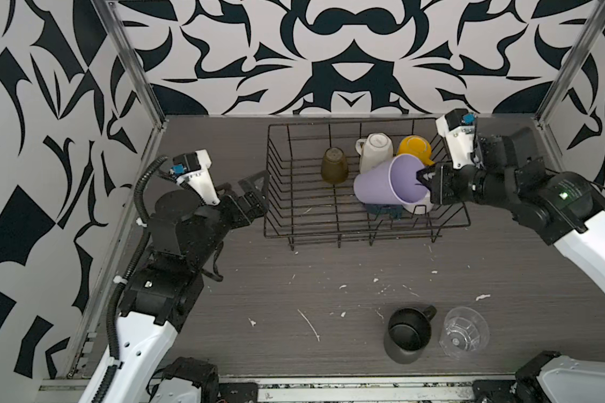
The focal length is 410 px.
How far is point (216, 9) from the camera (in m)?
1.01
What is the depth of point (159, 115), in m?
1.25
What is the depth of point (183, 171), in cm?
62.1
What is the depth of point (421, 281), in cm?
90.7
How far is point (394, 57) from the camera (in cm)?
113.2
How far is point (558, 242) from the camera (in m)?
0.49
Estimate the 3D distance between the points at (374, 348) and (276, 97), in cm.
74.2
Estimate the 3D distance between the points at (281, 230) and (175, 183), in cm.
41.1
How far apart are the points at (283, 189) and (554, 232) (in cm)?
68.3
